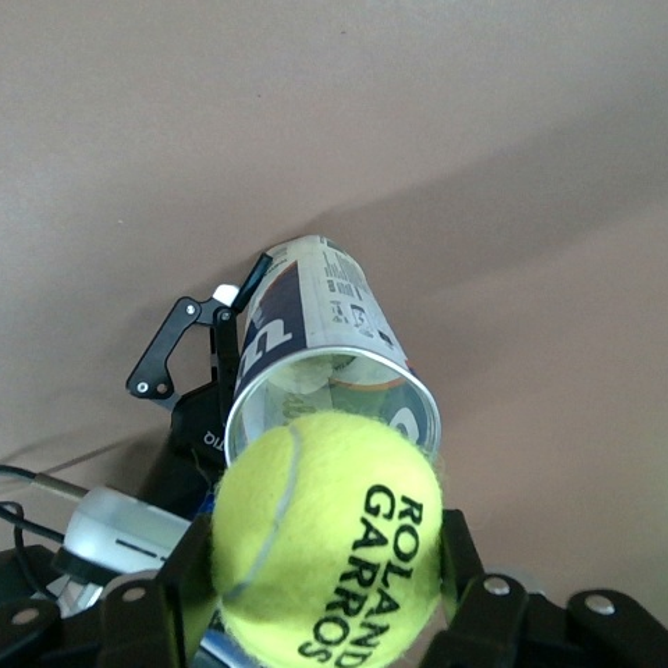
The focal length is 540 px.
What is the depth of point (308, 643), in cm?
11.9
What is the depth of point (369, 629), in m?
0.121
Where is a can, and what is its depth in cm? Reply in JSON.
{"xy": [323, 351], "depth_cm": 19.3}
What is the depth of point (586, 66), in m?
0.347
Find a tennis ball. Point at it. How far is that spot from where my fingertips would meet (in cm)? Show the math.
Where the fingertips would meet: at (329, 532), depth ≈ 16.4 cm
Tennis ball: at (329, 507), depth ≈ 12.3 cm
Ahead = object depth - fingertip depth = 12.3 - 16.4 = -4.1 cm
Right of the fingertips ≈ 0.3 cm
Down from the fingertips ≈ -2.1 cm
Distance = sqrt(ahead^2 + right^2 + down^2) = sqrt((-4.1)^2 + 0.3^2 + (-2.1)^2) = 4.6 cm
